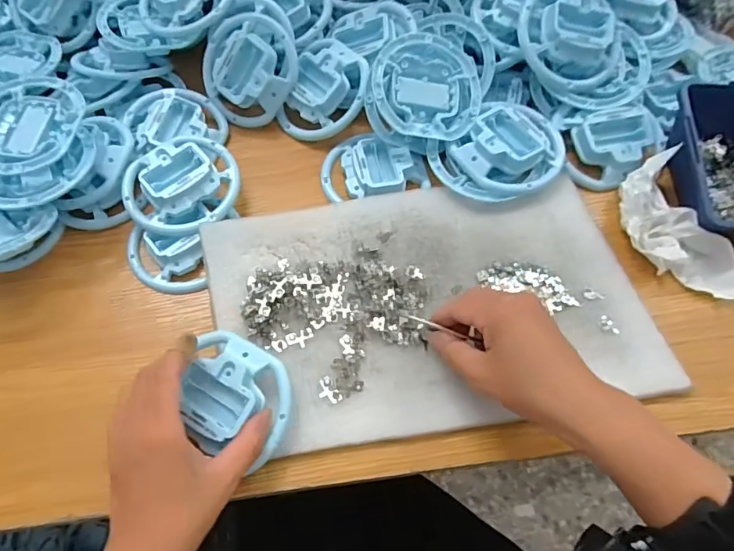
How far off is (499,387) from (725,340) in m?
0.218

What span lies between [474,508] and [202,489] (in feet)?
2.771

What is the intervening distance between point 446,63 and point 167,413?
39.2 cm

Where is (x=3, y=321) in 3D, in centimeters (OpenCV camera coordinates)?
(-31.0, 3.9, 38.3)

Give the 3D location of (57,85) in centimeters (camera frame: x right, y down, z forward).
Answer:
(-28.1, -17.2, 41.5)

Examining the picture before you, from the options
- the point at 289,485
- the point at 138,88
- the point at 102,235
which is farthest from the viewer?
the point at 138,88

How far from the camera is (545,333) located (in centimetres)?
31.5

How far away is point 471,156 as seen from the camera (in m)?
0.453

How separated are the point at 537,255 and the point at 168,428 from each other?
32.1 cm

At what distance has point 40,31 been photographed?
1.637ft

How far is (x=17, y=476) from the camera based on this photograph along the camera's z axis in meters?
0.337

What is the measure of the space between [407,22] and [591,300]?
12.28 inches

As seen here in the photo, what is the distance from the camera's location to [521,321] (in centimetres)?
31.5

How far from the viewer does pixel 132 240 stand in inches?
16.54

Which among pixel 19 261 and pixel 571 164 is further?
pixel 571 164

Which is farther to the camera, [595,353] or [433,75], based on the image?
[433,75]

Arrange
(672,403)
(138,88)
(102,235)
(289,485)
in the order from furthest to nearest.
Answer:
(138,88) → (102,235) → (672,403) → (289,485)

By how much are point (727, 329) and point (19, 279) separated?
58.8 cm

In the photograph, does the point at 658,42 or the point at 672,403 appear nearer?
the point at 672,403

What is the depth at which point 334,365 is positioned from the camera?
0.372 metres

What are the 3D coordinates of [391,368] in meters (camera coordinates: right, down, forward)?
(0.017, 0.071, 0.377)

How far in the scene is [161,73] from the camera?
1.650 feet

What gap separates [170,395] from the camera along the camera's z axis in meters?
0.289
